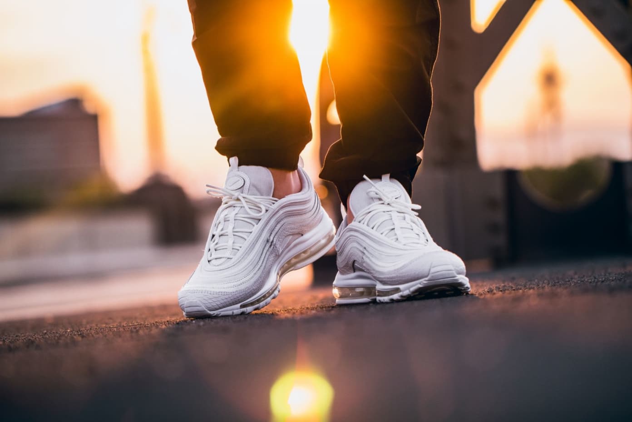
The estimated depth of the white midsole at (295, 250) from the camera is four feet.
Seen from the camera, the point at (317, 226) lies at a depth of five feet.
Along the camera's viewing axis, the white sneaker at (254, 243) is four feet out.
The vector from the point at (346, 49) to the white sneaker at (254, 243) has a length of one foot.
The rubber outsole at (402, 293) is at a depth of four feet.
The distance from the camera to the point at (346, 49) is four feet.
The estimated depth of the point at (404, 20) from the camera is four feet.
